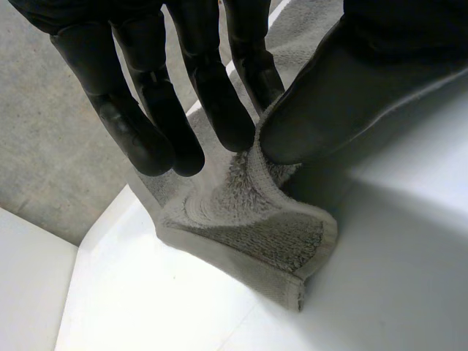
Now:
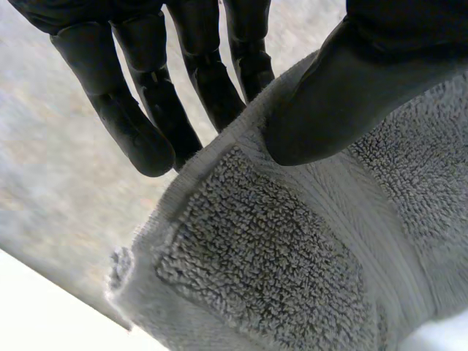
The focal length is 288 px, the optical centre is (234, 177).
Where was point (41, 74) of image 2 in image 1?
out of view
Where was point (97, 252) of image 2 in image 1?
[33, 168]
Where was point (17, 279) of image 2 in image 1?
out of view
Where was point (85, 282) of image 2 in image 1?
[24, 199]
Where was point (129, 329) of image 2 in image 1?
[78, 245]
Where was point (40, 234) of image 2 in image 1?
out of view
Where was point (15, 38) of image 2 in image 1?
out of view
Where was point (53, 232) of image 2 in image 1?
out of view
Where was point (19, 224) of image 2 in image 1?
out of view
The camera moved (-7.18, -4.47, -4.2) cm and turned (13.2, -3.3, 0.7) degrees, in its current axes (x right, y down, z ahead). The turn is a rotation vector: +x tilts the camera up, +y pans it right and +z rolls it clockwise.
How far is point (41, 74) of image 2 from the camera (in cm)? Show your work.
Same point in image 1: out of view, so can't triangulate
Depth by eye ≈ 57.5 cm
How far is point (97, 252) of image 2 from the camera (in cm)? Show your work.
Same point in image 1: (33, 168)
Lens distortion: small
Without the rotation = (33, 168) rotated by (-13.2, 3.3, -0.7) degrees = (53, 237)
Parallax in x = 53 - 97 = -44 px
Pixels from centre = 53 - 234 = -181 px
Depth = (focal length * move right - pixels from centre * move ahead) / parallax = (288 * (-7.18) - (-181) * (-4.2)) / (-44) = (-2067.84 - 760.2) / (-44) = -2828.04 / (-44) = 64.3 cm
